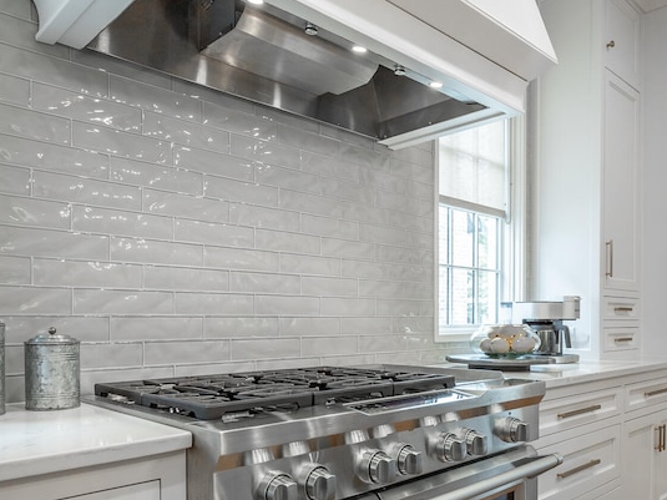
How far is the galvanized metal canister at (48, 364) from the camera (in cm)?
132.8
